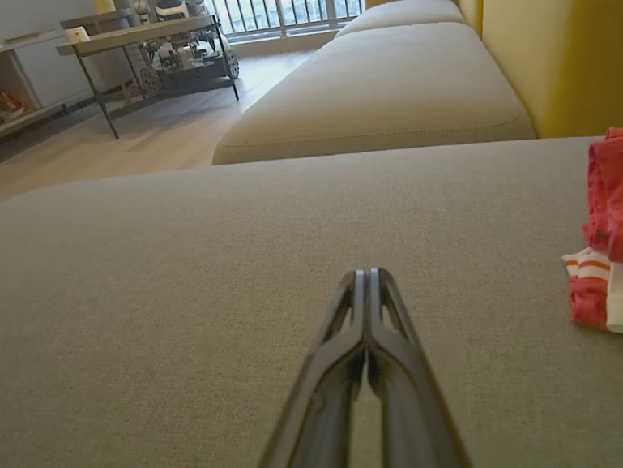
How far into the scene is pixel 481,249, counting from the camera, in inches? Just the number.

10.3

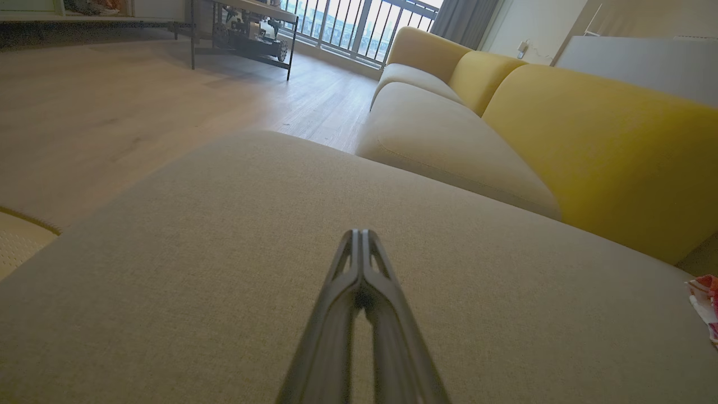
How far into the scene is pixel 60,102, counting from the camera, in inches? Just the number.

39.9

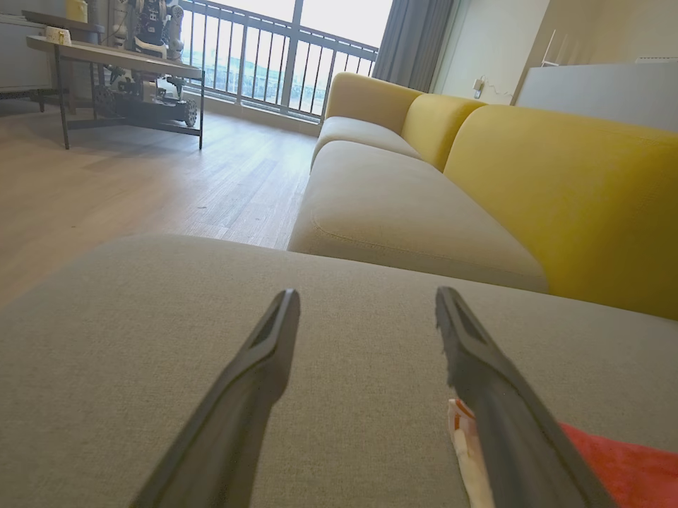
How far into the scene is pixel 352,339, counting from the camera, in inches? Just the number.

12.8

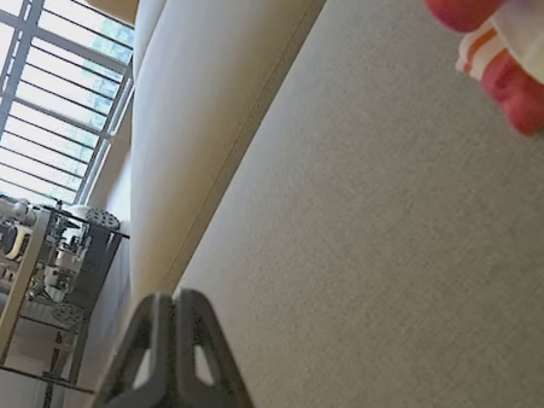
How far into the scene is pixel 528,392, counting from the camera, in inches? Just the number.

6.9

